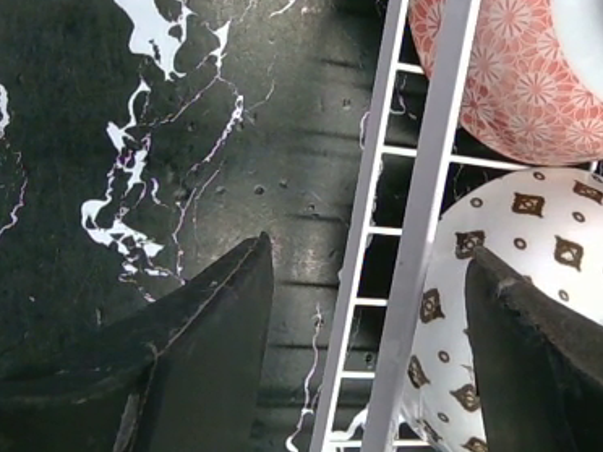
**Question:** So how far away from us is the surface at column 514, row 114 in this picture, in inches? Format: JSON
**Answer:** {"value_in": 6.8}

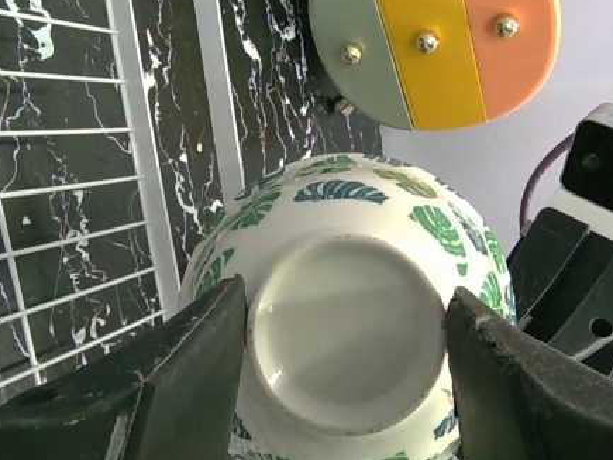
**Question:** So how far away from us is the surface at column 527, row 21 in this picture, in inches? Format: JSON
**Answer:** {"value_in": 18.9}

